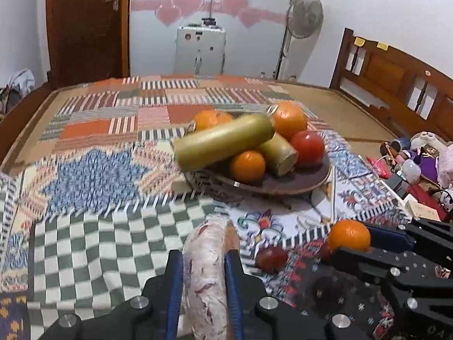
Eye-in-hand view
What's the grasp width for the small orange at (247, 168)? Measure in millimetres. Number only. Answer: 39
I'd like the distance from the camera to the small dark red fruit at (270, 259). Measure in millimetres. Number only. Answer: 185
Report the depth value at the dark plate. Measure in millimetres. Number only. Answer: 265
